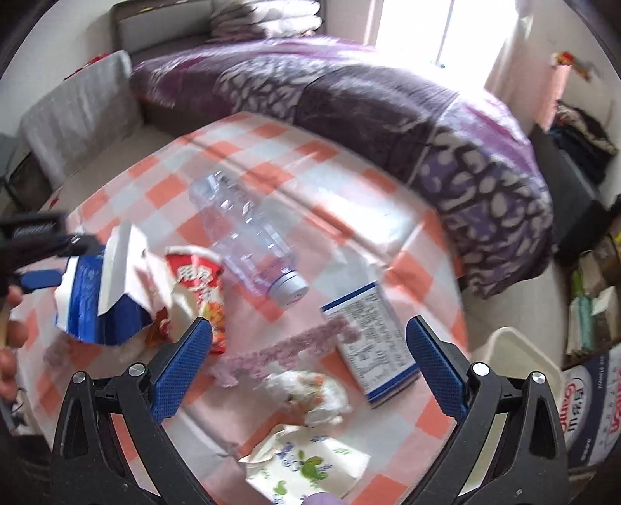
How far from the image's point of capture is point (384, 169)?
14.93 inches

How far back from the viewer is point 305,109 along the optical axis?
40.6 centimetres

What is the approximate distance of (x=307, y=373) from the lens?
16.5 centimetres

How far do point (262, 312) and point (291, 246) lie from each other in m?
0.079

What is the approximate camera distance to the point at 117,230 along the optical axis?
7.82 inches

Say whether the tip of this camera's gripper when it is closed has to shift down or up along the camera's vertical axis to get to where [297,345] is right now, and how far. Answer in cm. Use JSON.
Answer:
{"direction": "down", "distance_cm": 3.7}

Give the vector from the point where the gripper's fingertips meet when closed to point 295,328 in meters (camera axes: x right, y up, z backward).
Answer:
(-0.015, -0.032, -0.083)

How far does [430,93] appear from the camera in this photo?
44.1cm

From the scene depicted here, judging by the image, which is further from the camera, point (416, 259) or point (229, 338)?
point (416, 259)

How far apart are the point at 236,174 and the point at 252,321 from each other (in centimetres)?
20.6

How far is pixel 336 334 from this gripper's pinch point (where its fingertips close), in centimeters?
5.9

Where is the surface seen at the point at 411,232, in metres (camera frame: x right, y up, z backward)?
(0.131, 0.028, -0.292)

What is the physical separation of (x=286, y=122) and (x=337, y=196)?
259 mm

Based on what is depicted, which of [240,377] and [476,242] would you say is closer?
[240,377]

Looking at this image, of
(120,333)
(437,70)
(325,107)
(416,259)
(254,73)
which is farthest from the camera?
(437,70)

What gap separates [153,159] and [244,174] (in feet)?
0.665

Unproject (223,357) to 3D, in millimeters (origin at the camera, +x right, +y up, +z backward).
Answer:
(-76, -91, -185)

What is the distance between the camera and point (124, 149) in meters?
0.824

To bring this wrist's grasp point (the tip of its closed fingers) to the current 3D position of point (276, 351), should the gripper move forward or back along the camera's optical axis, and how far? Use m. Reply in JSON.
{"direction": "forward", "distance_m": 0.051}

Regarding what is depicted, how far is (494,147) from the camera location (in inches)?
12.49

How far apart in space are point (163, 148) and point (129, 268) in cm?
32.0

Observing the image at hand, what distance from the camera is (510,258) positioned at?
28.6 cm

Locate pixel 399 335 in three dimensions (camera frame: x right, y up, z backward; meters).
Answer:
(0.076, -0.070, -0.188)

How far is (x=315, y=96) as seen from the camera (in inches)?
15.19

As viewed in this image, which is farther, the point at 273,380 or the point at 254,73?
the point at 254,73

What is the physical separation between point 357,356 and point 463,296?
517mm

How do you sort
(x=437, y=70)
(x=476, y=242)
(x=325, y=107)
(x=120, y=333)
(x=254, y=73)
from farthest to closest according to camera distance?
1. (x=437, y=70)
2. (x=254, y=73)
3. (x=325, y=107)
4. (x=476, y=242)
5. (x=120, y=333)
